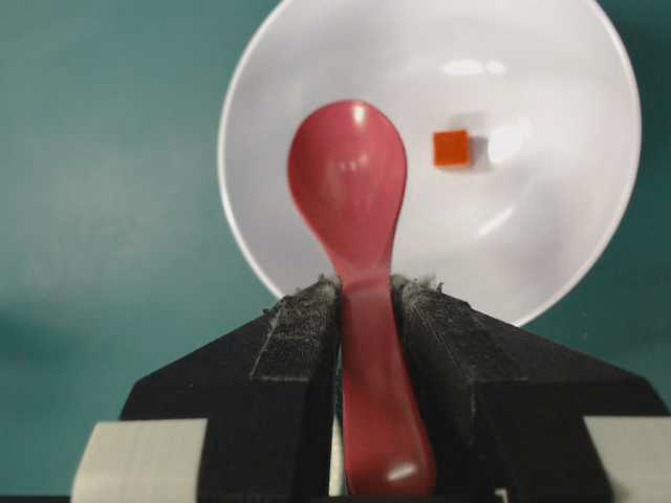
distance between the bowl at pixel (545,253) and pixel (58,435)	27.2 cm
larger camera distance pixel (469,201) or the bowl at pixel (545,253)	Pixel (469,201)
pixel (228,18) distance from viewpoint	33.9 cm
